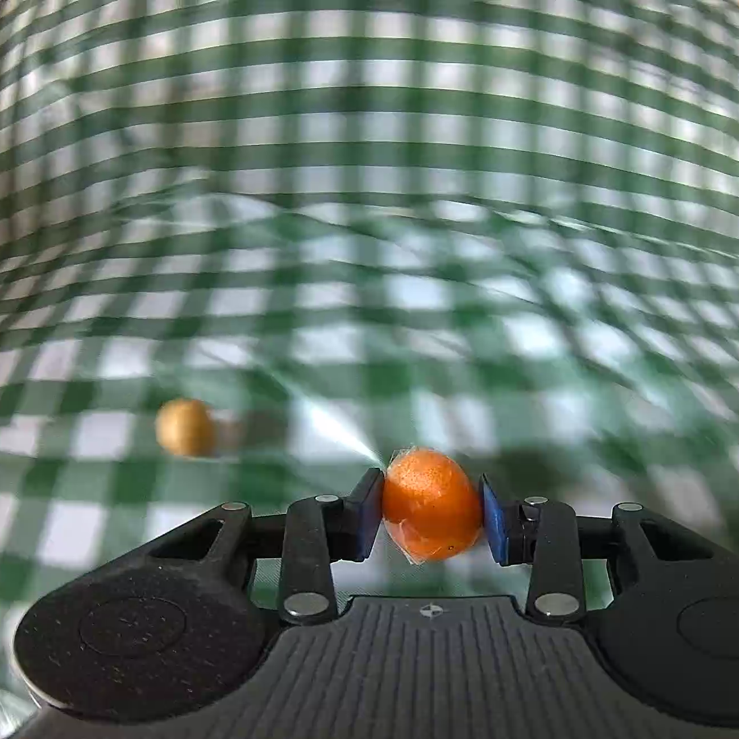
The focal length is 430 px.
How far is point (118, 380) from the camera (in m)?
0.184
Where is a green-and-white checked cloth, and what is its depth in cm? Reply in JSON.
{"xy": [543, 242], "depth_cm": 32.3}
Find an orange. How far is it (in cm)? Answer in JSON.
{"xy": [430, 501], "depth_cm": 11.6}
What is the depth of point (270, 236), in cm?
30.6
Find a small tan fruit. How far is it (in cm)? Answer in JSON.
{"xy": [183, 422], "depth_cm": 15.6}
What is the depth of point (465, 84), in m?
0.344
